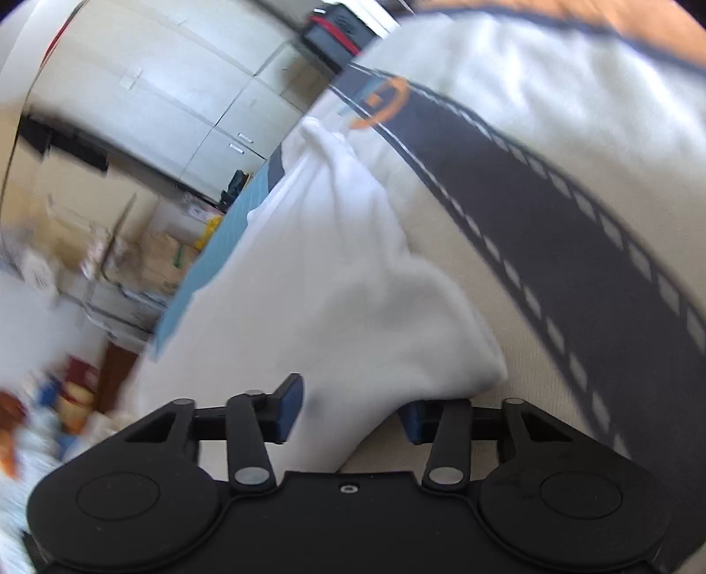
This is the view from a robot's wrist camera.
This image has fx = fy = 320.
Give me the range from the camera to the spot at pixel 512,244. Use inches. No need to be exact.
Looks like 5 inches.
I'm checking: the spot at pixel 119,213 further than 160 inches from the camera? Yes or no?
no
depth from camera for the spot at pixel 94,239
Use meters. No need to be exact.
Around 1.65 meters.
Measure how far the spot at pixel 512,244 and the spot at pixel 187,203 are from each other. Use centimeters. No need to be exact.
The distance is about 201 centimeters.
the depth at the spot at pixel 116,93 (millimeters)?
1139 millimeters or so.
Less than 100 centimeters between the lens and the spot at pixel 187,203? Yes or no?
no
